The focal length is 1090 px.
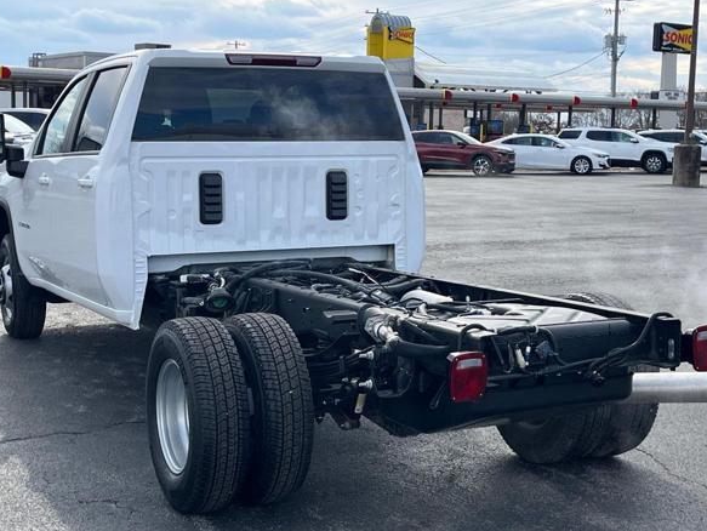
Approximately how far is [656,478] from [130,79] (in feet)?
11.7

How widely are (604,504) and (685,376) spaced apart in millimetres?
912

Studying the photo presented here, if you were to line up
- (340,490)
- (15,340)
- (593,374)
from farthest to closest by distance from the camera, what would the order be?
(15,340), (340,490), (593,374)

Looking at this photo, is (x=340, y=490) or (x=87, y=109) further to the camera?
(x=87, y=109)

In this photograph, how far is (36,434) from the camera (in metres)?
5.94

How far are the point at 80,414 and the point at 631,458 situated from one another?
3134mm

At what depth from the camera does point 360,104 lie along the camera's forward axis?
22.2 feet

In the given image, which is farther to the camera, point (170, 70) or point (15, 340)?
point (15, 340)

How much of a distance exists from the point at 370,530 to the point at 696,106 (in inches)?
1981

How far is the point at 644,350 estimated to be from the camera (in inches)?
174

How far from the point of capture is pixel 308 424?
4.51 meters

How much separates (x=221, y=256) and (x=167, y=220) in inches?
16.8

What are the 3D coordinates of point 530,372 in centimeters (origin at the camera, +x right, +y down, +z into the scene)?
(68, 41, 419)

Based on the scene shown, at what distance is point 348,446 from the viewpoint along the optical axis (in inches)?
230

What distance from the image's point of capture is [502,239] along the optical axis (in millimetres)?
15846

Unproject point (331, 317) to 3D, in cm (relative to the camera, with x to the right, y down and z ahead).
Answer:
(-10, 23, 489)

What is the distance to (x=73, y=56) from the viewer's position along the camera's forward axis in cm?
4658

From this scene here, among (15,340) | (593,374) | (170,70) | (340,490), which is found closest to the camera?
(593,374)

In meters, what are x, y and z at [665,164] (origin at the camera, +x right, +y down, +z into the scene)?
(10.98, -3.57, 38.40)

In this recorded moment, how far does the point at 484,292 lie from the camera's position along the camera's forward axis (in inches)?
216

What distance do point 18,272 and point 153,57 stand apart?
255 cm

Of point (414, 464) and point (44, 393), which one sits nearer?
point (414, 464)

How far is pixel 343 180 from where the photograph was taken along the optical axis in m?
6.63
